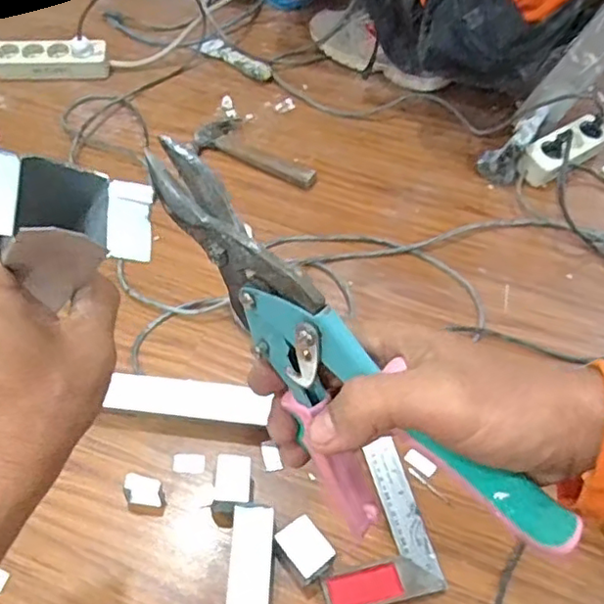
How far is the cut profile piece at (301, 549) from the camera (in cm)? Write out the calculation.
Edge pixels: (286, 525), (324, 574)
Physical span ≈ 6.2 cm
Span in pixels = √((324 - 286)² + (574 - 525)²) = 62 px
Focal length ≈ 630 px
Distance = focal length × physical span / span in pixels = 630 × 6.2 / 62 = 63.0 cm
